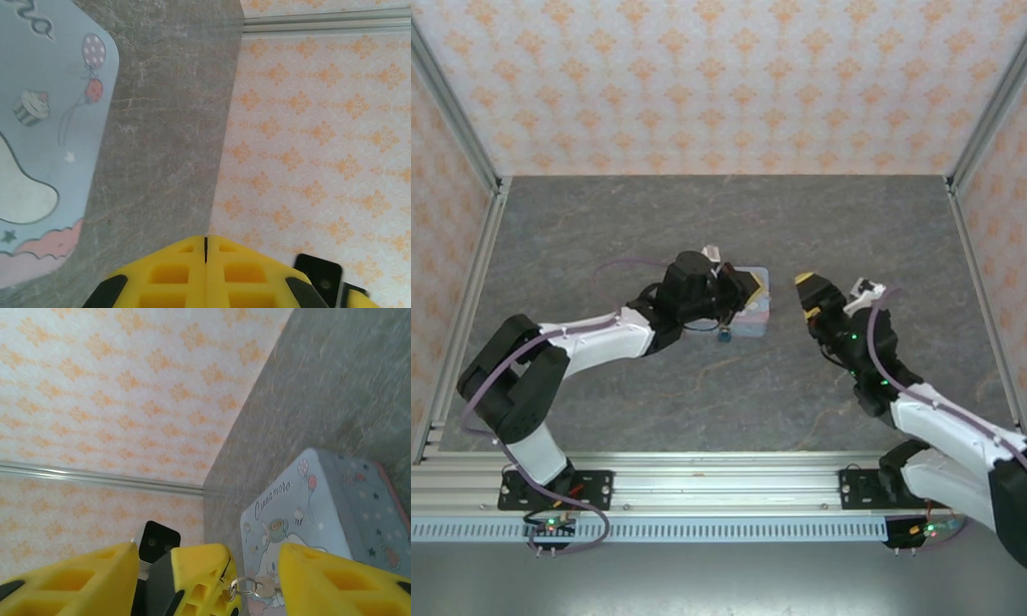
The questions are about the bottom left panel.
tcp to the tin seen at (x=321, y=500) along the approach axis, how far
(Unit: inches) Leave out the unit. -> 3.8
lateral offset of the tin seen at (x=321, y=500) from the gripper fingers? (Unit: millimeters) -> 90 right
